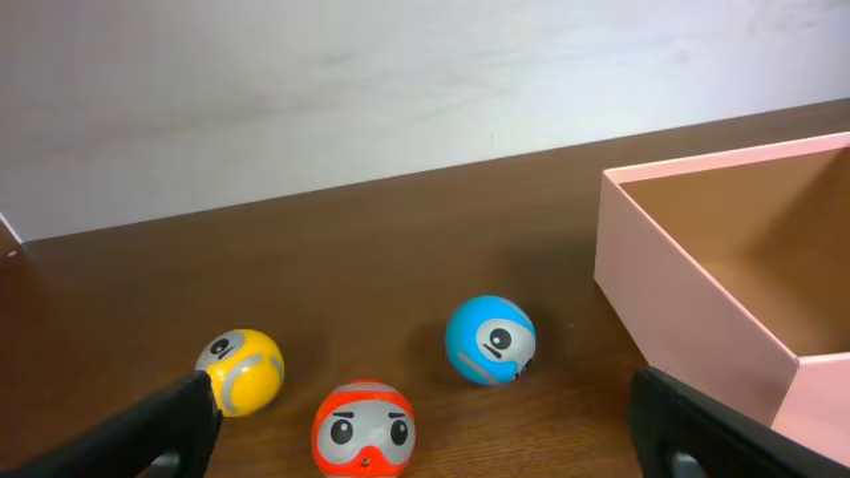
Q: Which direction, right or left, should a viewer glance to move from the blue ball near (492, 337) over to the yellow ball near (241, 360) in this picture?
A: left
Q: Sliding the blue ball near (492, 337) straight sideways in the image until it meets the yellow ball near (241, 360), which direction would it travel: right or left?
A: left
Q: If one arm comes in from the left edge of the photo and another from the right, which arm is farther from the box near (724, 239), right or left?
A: left
